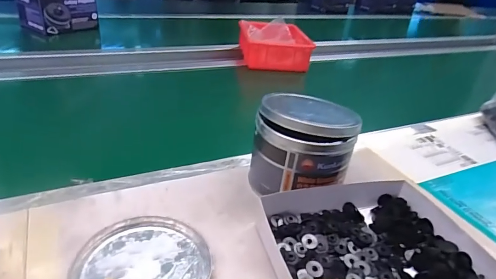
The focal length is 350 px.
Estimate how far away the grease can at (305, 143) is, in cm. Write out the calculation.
Endpoints: (254, 132), (360, 132)
Actual size ≈ 13.7 cm
Size in pixels = 360 − 254 = 106 px
Distance = focal length × actual size / size in pixels = 350 × 13.7 / 106 = 45.2 cm
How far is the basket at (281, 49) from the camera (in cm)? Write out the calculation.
Endpoints: (238, 43), (316, 47)
Actual size ≈ 21.7 cm
Size in pixels = √((316 − 238)² + (47 − 43)²) = 78 px
Distance = focal length × actual size / size in pixels = 350 × 21.7 / 78 = 97.4 cm
